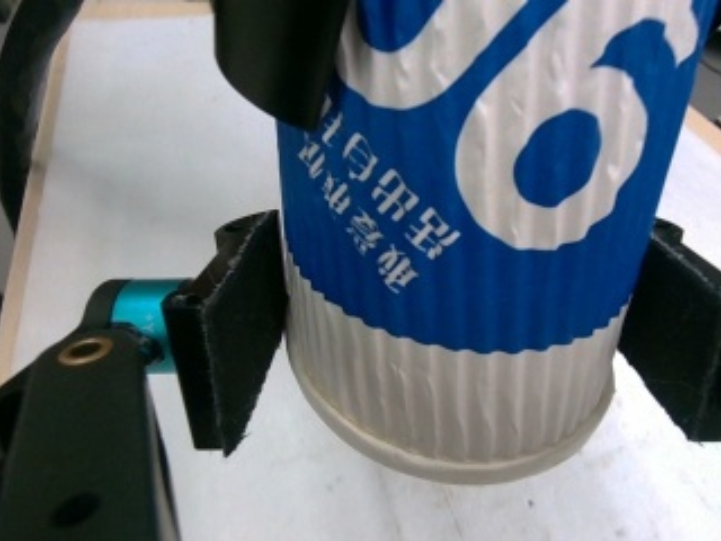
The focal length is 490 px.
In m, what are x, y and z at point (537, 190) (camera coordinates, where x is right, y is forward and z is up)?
(0.025, 0.068, 0.011)

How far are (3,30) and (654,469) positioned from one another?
84.18 inches

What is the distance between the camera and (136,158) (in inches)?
12.96

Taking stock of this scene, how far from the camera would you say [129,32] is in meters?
0.444

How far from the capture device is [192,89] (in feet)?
1.280

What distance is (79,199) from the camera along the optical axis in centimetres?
30.2

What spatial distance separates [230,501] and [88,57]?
0.377 meters

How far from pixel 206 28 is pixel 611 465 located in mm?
473

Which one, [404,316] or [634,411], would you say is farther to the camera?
[634,411]

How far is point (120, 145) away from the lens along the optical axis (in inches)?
13.29

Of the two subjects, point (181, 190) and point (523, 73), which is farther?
point (181, 190)

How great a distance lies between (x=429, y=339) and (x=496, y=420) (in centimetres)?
2.1

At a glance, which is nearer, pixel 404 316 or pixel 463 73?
pixel 463 73

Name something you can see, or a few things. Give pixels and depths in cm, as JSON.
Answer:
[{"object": "cup", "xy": [456, 226], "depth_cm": 8.4}]

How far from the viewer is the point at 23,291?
0.257 metres

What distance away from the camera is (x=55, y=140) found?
33.6 centimetres

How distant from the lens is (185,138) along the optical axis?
1.140 feet

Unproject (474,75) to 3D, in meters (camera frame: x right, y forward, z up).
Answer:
(0.015, 0.061, 0.025)
